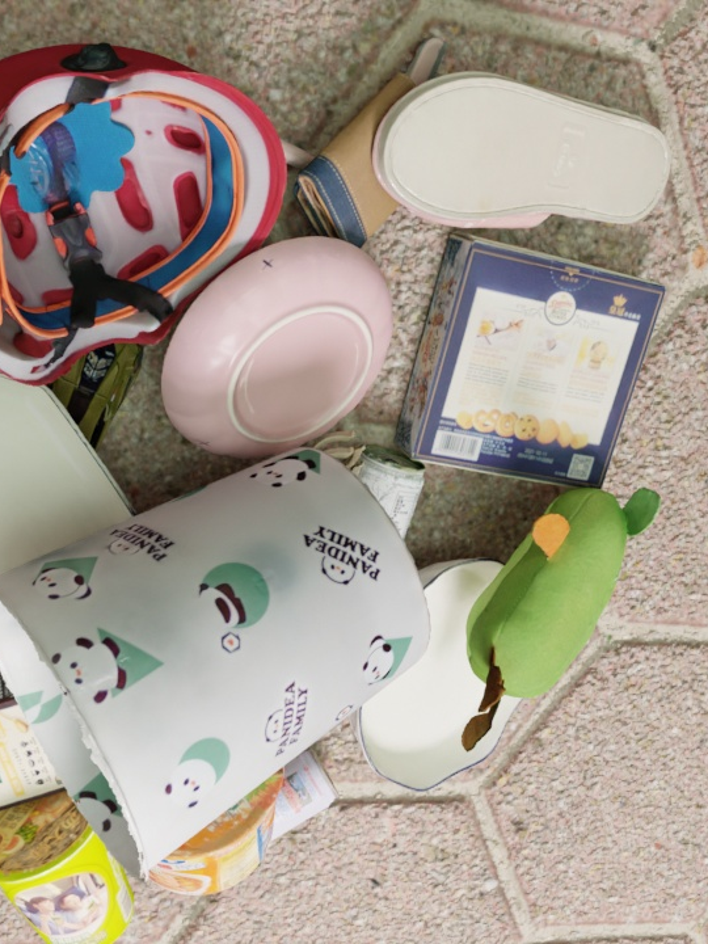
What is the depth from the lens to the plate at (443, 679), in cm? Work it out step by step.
Opposite edges: (499, 562), (398, 785)
Physical span parallel to the image plane: about 20.6 cm
Span in pixels = sqrt((499 - 398)^2 + (785 - 562)^2) = 245 px
Focal length: about 1200 px
Distance from the camera = focal length * physical span / span in pixels = 1200 * 20.6 / 245 = 100.9 cm
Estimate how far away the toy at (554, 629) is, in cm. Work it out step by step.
Opposite edges: (653, 491), (461, 745)
Physical span parallel to the image plane: about 25.6 cm
Span in pixels = sqrt((653 - 461)^2 + (745 - 491)^2) = 318 px
Distance from the camera = focal length * physical span / span in pixels = 1200 * 25.6 / 318 = 96.6 cm
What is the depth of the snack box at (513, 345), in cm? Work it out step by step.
Opposite edges: (554, 256), (495, 474)
Physical span parallel to the image plane: about 18.5 cm
Span in pixels = sqrt((554 - 495)^2 + (474 - 256)^2) = 226 px
Distance from the camera = focal length * physical span / span in pixels = 1200 * 18.5 / 226 = 98.2 cm
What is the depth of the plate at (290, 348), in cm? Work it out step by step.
Opposite edges: (166, 348), (388, 346)
Physical span parallel to the image plane: about 16.3 cm
Span in pixels = sqrt((388 - 166)^2 + (348 - 346)^2) = 222 px
Distance from the camera = focal length * physical span / span in pixels = 1200 * 16.3 / 222 = 88.1 cm
